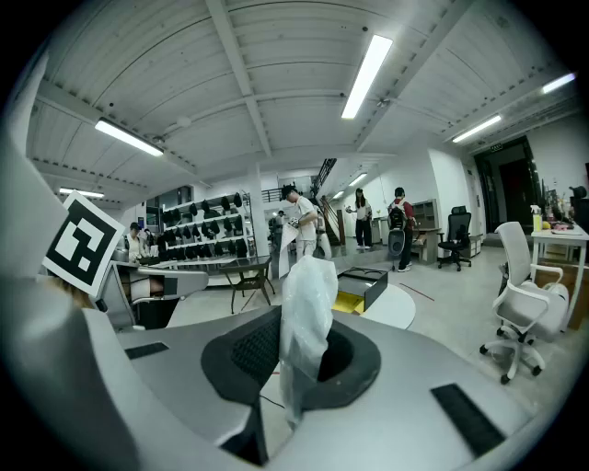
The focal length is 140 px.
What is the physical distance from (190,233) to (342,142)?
379.9 cm

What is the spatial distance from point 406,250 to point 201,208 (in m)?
3.945

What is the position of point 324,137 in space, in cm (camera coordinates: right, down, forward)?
(60.3, -208.0, 252.8)

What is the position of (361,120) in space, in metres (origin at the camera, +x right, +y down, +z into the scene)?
(1.214, -2.142, 1.992)

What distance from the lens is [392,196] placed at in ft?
10.960

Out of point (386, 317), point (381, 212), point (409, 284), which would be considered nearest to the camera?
point (386, 317)

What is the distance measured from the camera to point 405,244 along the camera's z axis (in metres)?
2.121

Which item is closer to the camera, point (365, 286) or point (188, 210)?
point (365, 286)

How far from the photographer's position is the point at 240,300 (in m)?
2.013

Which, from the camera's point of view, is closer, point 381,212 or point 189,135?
point 189,135

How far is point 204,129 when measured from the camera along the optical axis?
5.564 ft

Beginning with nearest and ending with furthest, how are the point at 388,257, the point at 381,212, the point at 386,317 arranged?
the point at 386,317, the point at 388,257, the point at 381,212

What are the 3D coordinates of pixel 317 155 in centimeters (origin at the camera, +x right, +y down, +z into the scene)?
(47.9, -182.7, 283.5)

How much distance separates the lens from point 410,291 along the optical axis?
58.98 inches

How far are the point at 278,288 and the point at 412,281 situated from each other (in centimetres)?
221.9

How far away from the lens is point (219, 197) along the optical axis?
2.315 m

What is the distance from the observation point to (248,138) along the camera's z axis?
223.8cm

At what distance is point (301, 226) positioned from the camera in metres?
1.818

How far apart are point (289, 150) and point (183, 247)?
307.3cm

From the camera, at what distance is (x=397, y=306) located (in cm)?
42.0

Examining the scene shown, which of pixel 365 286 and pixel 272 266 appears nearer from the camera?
pixel 365 286

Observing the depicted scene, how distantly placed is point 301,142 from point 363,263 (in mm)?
3031

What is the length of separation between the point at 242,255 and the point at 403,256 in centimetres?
295.7
